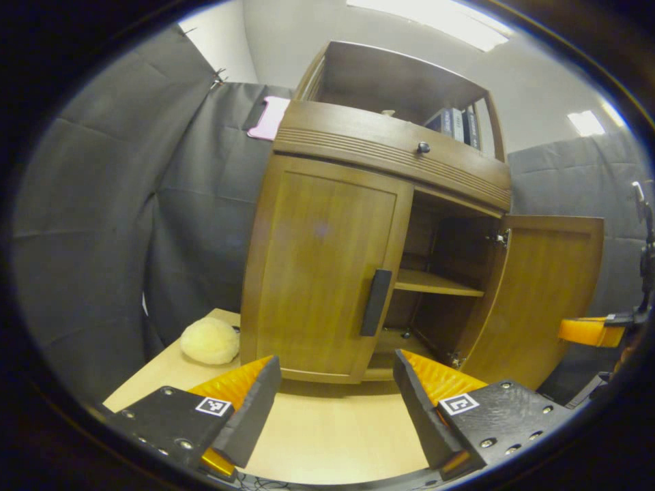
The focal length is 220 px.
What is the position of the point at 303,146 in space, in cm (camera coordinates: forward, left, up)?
(37.8, 4.8, 21.5)

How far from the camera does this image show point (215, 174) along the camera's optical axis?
827 mm

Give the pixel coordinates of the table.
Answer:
[321,430]

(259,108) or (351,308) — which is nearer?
(351,308)

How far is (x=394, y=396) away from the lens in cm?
49.7

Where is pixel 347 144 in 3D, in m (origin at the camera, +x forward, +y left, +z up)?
(0.384, -0.038, 0.225)

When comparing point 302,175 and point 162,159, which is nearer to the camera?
point 302,175

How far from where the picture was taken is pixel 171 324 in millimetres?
758

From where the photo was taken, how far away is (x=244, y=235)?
878mm

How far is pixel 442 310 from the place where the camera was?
0.636m

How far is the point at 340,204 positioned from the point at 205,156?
0.801 meters

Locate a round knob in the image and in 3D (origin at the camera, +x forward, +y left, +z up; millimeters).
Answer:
(422, 147), at (376, -194, 230)

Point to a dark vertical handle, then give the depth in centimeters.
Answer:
(376, 303), 38.5 centimeters

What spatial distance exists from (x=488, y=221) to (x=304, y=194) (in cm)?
50.0

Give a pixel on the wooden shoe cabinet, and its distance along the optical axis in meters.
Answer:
(376,143), 0.388 meters

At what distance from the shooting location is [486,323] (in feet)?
1.355

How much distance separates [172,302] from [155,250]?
0.271 m

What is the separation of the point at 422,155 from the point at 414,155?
0.066 feet

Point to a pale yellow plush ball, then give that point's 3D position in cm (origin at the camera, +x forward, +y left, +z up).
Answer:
(210,341), at (48.9, 32.8, -30.1)

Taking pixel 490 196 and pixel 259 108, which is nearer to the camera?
pixel 490 196

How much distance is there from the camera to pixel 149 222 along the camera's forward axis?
65.9 centimetres

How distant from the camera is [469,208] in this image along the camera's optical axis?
17.47 inches
